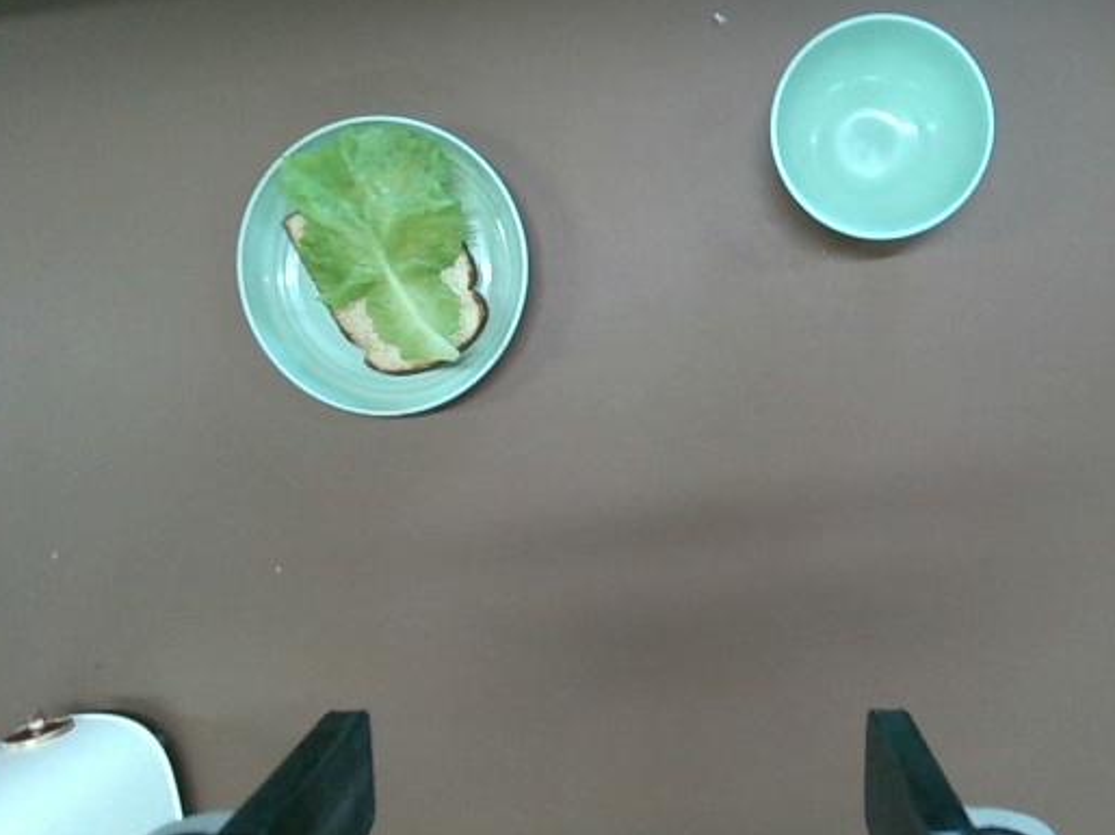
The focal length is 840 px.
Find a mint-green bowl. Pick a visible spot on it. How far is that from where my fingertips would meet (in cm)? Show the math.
Where the fingertips would meet: pixel (621, 729), depth ~ 16.4 cm
Mint-green bowl: pixel (880, 104), depth ~ 54.3 cm
Ahead = object depth - fingertip depth = 54.3 - 16.4 = 37.9 cm
Right of the fingertips ~ 14.4 cm
Down from the fingertips ~ -26.2 cm
Distance = sqrt(ahead**2 + right**2 + down**2) = sqrt(37.9**2 + 14.4**2 + (-26.2)**2) = 48.3 cm
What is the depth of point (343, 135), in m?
0.548
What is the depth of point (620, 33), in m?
0.564
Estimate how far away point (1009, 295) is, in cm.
56.2
